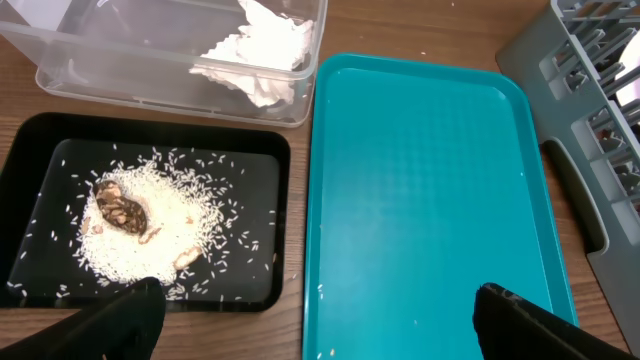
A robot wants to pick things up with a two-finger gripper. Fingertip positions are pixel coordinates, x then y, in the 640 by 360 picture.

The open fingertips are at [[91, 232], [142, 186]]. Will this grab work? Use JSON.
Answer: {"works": true}

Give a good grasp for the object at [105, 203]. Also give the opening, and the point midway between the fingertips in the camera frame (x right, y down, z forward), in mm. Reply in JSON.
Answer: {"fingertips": [[99, 228], [140, 192]], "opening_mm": 51, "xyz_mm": [-206, 30, 332]}

